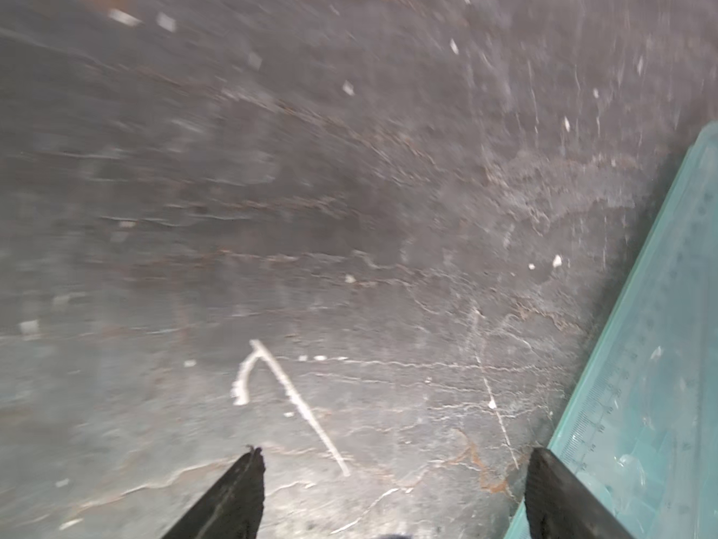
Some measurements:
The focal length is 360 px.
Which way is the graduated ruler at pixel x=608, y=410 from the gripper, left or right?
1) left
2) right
2
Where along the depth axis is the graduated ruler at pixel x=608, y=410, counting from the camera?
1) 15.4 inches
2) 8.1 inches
2
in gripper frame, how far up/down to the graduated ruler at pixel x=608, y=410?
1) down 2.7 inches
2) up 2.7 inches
1
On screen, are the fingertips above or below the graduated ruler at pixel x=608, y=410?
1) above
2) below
2
